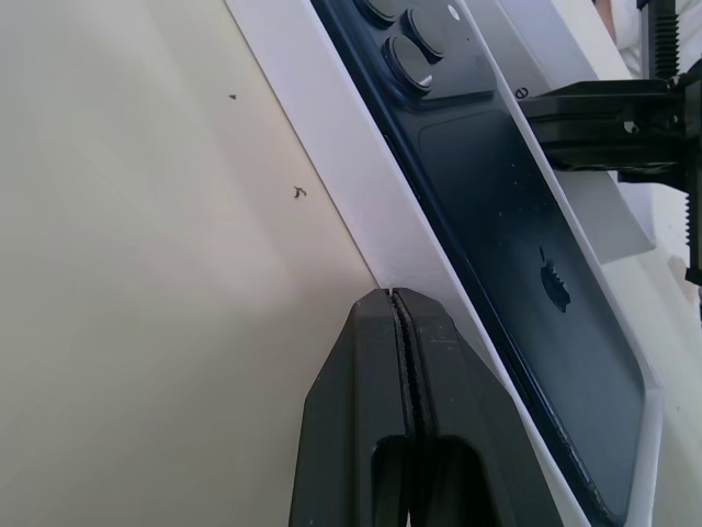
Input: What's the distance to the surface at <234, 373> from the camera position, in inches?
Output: I'd estimate 3.2 inches.
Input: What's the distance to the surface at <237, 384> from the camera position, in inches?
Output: I'd estimate 3.2 inches.
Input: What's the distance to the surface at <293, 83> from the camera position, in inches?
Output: I'd estimate 4.0 inches.
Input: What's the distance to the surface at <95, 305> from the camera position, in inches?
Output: I'd estimate 2.8 inches.
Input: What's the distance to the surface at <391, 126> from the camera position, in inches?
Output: I'd estimate 3.7 inches.
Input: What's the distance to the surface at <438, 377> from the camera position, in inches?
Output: I'd estimate 2.6 inches.
